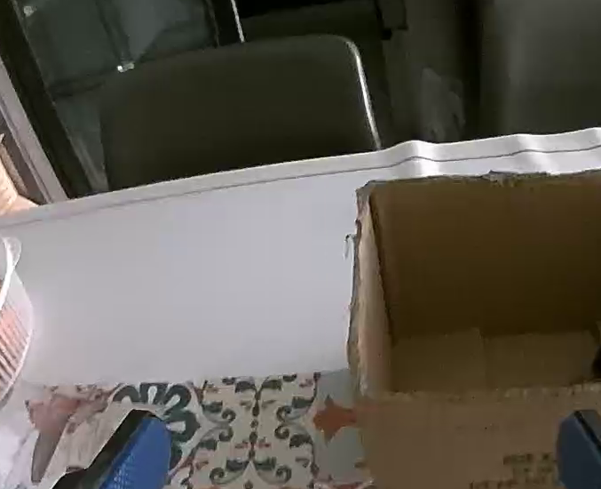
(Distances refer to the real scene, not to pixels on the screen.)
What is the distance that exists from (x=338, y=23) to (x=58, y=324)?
2.596 metres

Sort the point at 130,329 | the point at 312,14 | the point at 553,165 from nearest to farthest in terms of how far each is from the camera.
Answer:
the point at 130,329 < the point at 553,165 < the point at 312,14

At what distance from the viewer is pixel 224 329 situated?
468 millimetres

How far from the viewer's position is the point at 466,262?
34.5 cm

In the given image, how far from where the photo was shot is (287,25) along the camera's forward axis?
2.885m

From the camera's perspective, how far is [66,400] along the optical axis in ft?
1.285

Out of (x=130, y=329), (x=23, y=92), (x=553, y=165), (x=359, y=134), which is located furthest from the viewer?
(x=23, y=92)

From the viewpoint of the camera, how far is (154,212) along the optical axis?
625mm

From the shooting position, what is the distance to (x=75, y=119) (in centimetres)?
170.3

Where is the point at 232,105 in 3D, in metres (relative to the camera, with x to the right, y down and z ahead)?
(-0.087, -0.173, 0.665)

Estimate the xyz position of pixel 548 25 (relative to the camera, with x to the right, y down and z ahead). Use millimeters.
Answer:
(347, -321, 684)

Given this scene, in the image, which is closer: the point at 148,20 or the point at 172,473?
the point at 172,473

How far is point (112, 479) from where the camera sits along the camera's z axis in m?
0.089

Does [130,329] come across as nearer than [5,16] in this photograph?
Yes

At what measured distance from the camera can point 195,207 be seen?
614 mm

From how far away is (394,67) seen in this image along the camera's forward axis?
1.636 meters

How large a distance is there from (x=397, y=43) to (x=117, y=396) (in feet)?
4.678

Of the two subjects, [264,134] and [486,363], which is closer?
[486,363]

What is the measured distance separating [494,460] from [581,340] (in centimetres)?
17.9

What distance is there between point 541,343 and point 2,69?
1.730 m

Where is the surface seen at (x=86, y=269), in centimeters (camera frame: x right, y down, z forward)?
(-23.8, 2.6, 57.4)

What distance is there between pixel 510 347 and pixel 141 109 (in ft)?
1.782

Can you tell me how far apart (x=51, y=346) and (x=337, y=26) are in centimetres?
259.4
